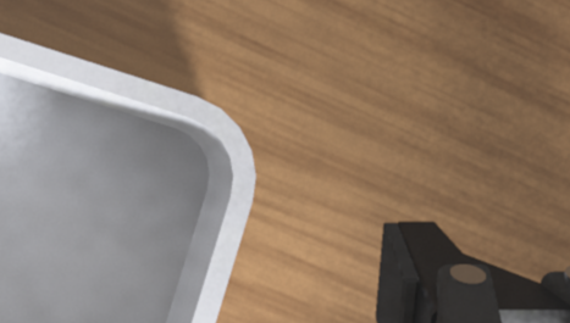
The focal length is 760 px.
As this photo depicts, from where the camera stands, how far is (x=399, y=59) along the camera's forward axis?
26.3 centimetres

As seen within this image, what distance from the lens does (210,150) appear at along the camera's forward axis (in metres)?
0.225

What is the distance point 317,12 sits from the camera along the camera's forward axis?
0.257 meters

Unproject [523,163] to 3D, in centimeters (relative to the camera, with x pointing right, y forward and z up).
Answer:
(8.3, 27.2, -0.1)

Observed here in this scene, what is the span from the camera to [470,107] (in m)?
0.268

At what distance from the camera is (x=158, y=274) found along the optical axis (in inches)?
9.55

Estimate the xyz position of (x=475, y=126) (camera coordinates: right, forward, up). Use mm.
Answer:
(66, 268, 12)

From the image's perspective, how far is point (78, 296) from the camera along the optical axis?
23.7cm

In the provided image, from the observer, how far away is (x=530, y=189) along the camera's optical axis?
10.73 inches

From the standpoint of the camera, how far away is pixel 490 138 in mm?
270

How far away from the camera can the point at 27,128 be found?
234 mm

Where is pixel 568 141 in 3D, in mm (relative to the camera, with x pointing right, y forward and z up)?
(99, 276, 7)
